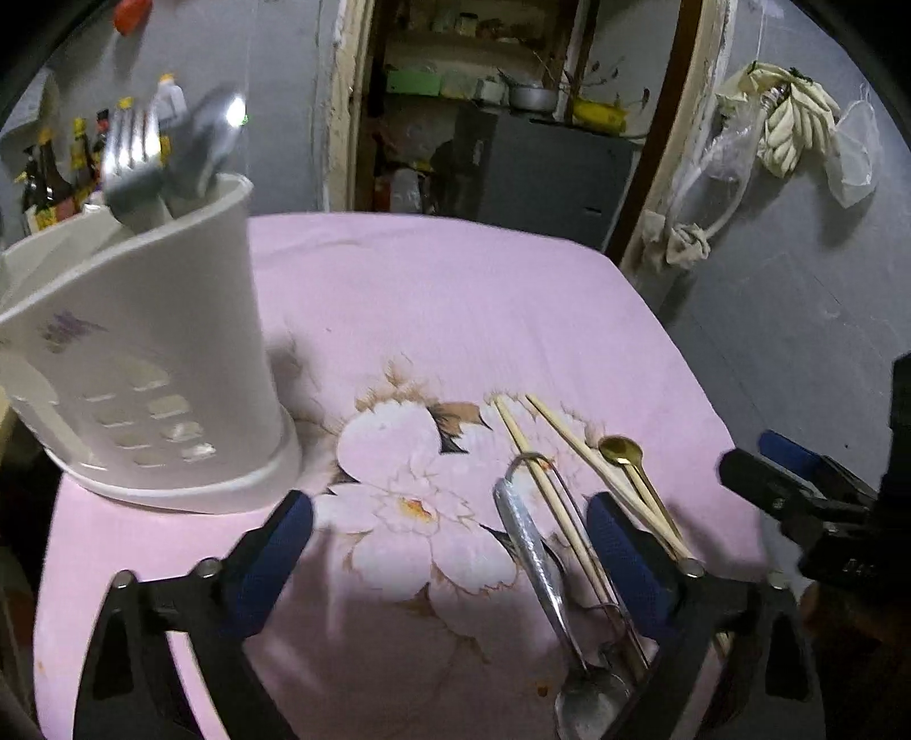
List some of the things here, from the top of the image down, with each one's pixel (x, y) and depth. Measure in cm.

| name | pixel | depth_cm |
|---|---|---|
| yellow bowl | [607, 118] | 79.4 |
| gray refrigerator | [525, 172] | 86.3 |
| clear plastic bag | [405, 193] | 135.0 |
| metal spoon | [623, 452] | 19.1 |
| wooden chopstick | [648, 518] | 16.1 |
| wooden chopstick | [594, 571] | 13.6 |

